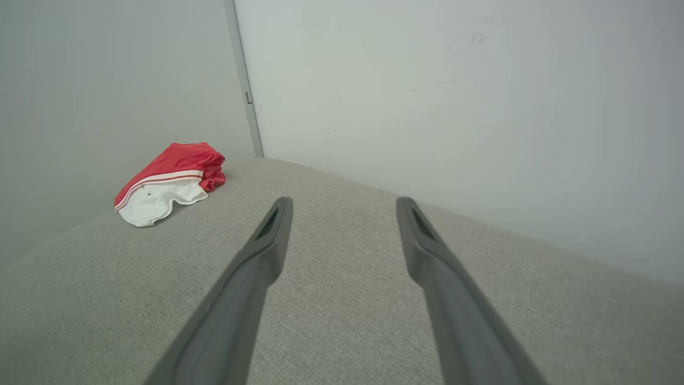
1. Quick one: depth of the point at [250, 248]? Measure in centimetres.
8.2 cm
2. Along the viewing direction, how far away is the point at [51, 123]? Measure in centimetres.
51.9 cm
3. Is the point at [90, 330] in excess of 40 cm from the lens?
nope
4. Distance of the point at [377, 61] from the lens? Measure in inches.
21.9 in
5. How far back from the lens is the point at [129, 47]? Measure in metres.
0.587 m
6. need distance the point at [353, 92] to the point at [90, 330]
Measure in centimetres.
59.6 cm
